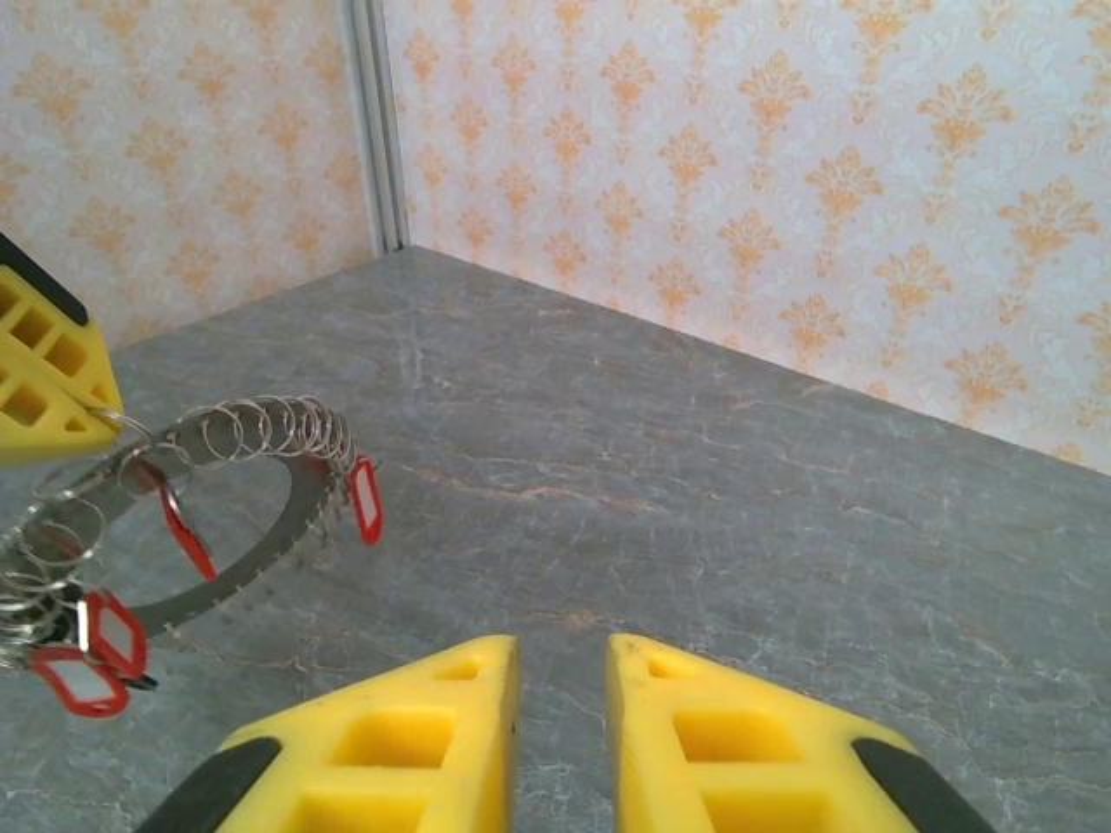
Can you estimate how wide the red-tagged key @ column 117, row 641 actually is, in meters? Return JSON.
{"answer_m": 0.019}
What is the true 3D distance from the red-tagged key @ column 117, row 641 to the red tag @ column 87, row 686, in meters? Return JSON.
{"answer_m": 0.022}
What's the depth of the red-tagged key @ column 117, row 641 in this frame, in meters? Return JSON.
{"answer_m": 0.247}
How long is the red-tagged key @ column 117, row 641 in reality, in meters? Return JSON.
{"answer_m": 0.029}
